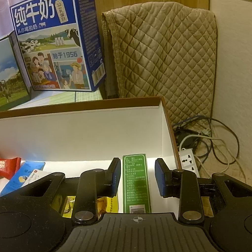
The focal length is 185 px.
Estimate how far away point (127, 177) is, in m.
0.207
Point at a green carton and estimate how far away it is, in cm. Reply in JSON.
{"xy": [136, 181], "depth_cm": 20.2}
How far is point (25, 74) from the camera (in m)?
0.451
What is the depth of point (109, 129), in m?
0.251
